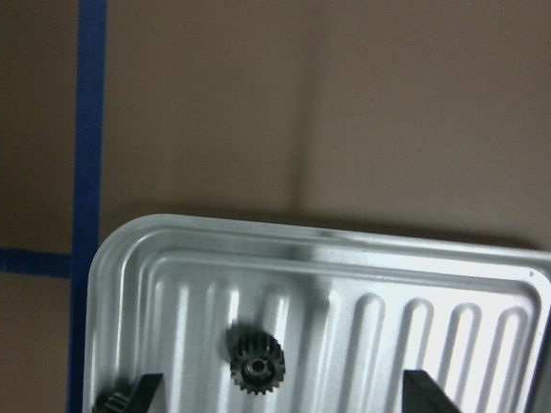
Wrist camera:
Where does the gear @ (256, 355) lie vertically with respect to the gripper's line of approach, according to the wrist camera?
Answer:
7mm up.
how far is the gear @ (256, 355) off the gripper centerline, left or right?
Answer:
9mm left.
